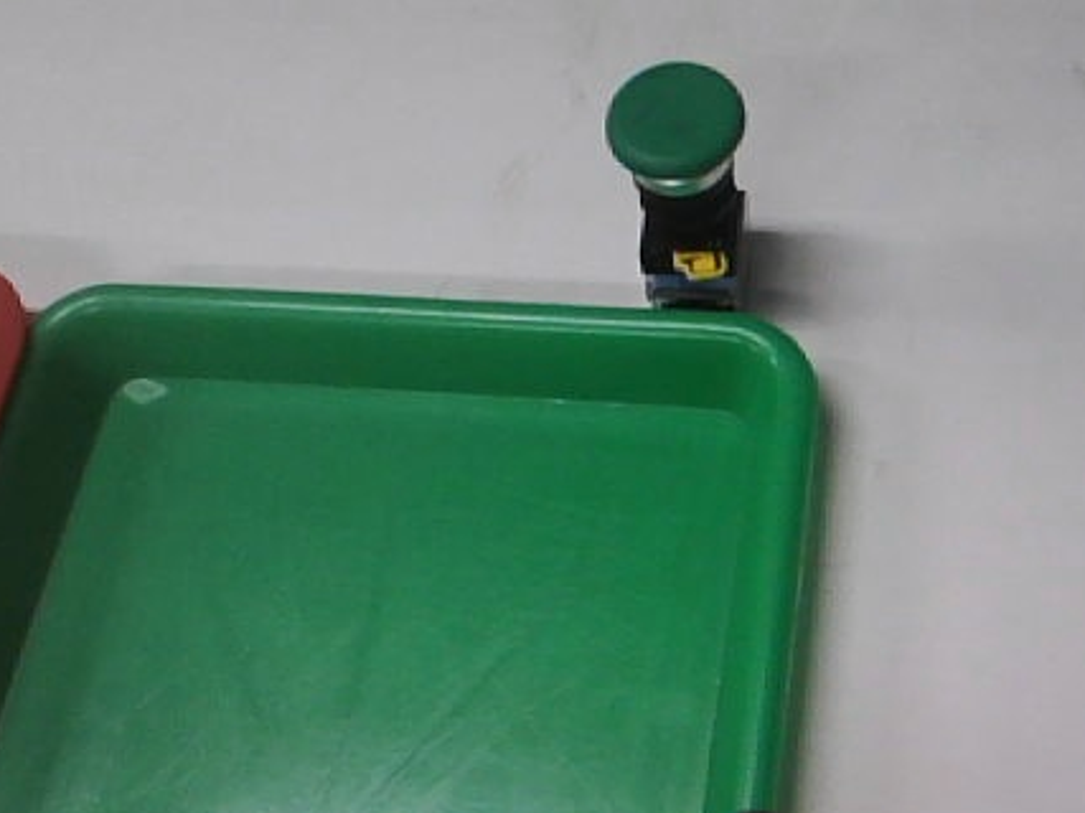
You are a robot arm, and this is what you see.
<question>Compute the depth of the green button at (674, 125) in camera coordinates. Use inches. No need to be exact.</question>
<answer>13</answer>
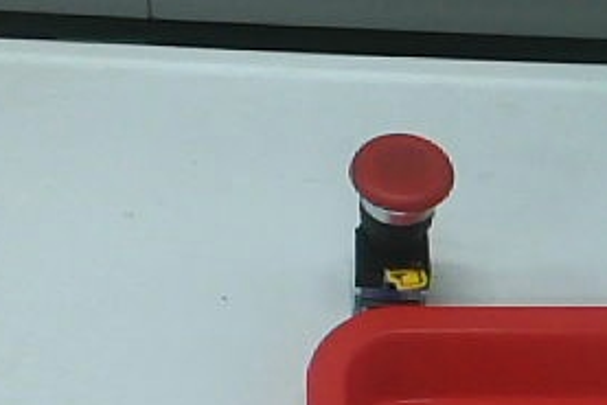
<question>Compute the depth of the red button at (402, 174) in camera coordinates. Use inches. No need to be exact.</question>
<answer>15</answer>
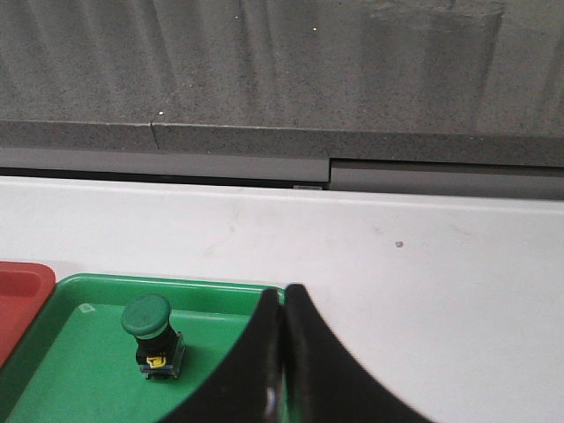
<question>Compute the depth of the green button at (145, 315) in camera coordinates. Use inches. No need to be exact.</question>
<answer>14</answer>
